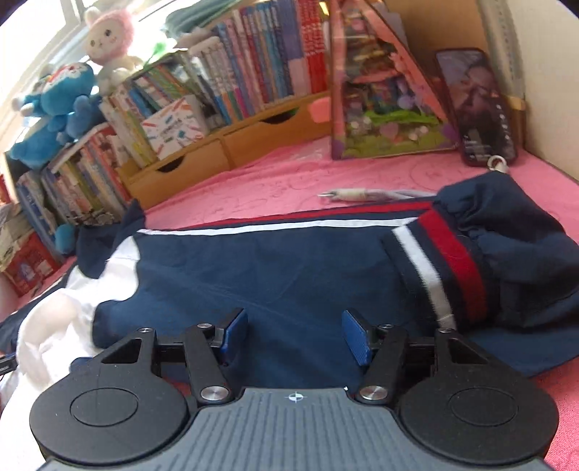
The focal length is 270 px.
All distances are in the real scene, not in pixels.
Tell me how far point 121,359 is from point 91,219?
0.683 metres

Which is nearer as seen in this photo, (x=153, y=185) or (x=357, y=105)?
(x=357, y=105)

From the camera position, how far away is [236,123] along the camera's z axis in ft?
1.551

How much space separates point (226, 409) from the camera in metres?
0.052

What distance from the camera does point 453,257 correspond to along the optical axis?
0.115 meters

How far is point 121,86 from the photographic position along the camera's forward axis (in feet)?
1.434

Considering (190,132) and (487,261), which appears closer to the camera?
(487,261)

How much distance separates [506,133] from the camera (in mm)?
229

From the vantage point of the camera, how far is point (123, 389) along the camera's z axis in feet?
0.169

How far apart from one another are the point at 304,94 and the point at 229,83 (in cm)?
14.7

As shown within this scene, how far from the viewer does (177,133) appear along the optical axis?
1.530 ft

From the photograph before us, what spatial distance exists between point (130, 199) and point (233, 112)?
30.4 cm

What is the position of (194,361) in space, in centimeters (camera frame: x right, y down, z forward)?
(-3.0, 3.3, 7.2)

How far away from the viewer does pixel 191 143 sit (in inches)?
18.86

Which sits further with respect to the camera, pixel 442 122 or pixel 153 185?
pixel 153 185

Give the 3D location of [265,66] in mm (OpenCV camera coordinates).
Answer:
(-57, -355, 438)

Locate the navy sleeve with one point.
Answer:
(290, 261)

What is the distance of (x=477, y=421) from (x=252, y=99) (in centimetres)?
55.2
